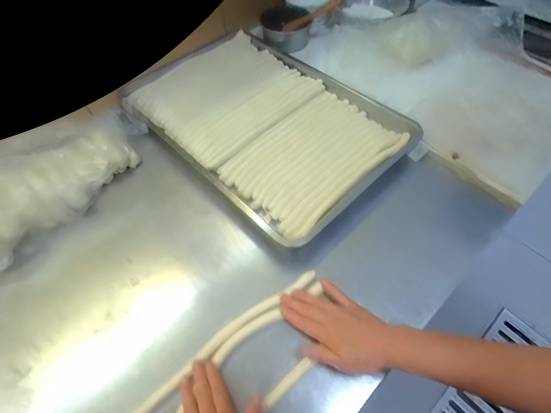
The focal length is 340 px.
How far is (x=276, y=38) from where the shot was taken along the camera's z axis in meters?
0.845

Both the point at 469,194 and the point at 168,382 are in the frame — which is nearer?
the point at 168,382

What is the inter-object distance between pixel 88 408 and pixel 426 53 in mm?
880

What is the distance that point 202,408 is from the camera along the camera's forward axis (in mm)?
414

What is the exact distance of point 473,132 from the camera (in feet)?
2.297

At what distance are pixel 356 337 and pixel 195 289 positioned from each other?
0.855 ft

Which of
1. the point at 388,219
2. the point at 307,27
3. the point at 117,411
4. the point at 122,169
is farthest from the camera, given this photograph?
the point at 307,27

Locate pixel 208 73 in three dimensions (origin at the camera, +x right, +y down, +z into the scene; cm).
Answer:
(-16.1, -31.9, 80.7)

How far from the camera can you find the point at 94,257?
57.6cm

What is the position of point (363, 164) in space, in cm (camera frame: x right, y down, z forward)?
(16.8, -8.0, 63.9)

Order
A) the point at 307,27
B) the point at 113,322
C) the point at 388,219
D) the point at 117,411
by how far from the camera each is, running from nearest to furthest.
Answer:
the point at 117,411, the point at 113,322, the point at 388,219, the point at 307,27

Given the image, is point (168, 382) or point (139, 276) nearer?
point (168, 382)

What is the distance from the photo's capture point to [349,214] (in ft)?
1.949

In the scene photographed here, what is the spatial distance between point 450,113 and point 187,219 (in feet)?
1.948

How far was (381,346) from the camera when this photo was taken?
0.408 m

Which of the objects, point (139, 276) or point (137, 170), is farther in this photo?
point (137, 170)

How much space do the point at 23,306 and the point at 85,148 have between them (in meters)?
0.288

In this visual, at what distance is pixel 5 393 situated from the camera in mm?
454

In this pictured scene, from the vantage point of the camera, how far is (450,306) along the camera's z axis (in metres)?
0.745

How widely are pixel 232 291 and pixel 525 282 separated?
0.575m

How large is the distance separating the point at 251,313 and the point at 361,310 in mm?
162

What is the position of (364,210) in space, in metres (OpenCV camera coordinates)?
(0.159, 0.007, 0.598)

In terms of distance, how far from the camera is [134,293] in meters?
0.537
